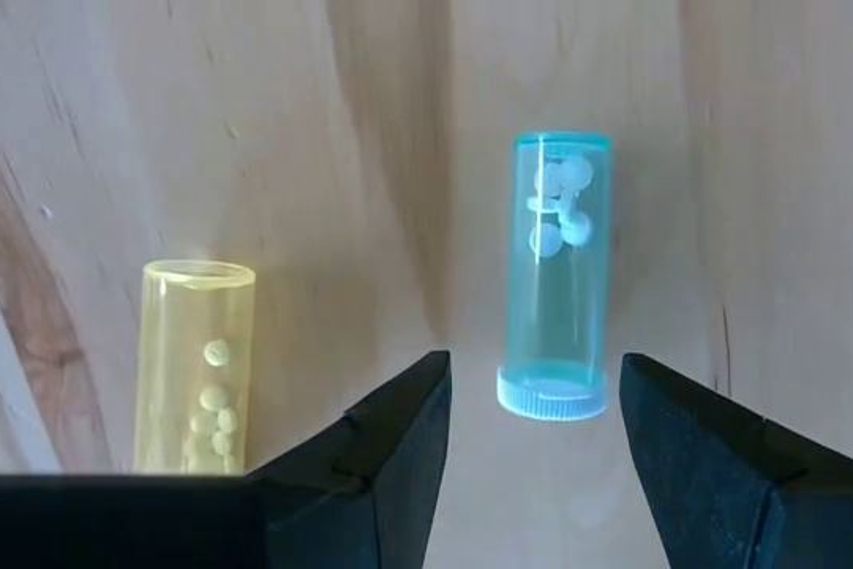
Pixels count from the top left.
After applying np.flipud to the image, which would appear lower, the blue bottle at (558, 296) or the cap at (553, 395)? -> the blue bottle
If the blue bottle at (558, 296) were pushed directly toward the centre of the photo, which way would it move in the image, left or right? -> left
